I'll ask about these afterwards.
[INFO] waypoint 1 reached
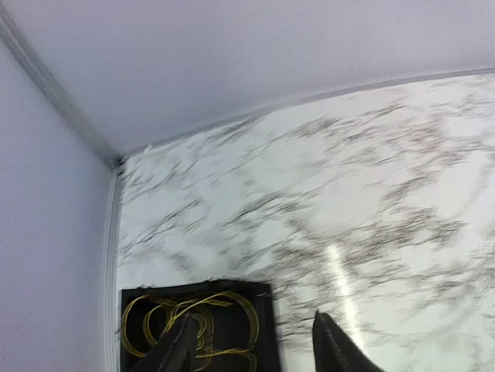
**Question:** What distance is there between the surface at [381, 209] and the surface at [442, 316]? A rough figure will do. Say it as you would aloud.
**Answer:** One hundred seventy-two millimetres.

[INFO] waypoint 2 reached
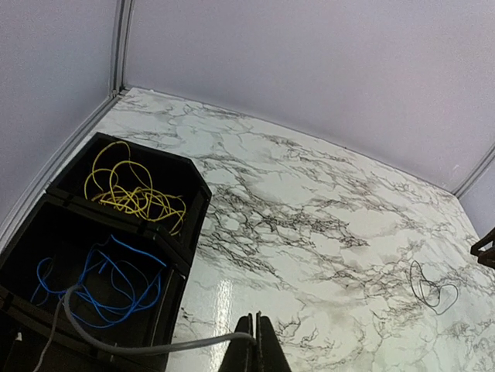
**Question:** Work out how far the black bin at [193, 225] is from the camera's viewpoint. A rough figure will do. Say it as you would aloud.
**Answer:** Three hundred seventeen millimetres.

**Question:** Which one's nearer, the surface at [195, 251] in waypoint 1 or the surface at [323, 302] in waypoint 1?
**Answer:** The surface at [323, 302] in waypoint 1.

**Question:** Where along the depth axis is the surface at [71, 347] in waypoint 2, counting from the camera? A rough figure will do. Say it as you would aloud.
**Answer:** One hundred forty millimetres.

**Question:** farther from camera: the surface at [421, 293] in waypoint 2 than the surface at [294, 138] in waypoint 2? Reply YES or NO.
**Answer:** NO.

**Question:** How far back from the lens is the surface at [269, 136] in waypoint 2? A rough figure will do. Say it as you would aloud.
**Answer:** Five hundred eighty-seven millimetres.

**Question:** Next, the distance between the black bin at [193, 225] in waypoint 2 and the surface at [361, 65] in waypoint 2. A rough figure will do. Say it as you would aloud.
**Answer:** Five hundred thirty-two millimetres.

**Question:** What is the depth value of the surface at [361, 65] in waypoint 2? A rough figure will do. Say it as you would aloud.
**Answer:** Five hundred forty-six millimetres.

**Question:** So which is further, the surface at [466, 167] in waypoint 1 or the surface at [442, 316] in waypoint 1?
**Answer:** The surface at [466, 167] in waypoint 1.

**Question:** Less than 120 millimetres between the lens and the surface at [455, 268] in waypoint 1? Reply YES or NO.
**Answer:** NO.

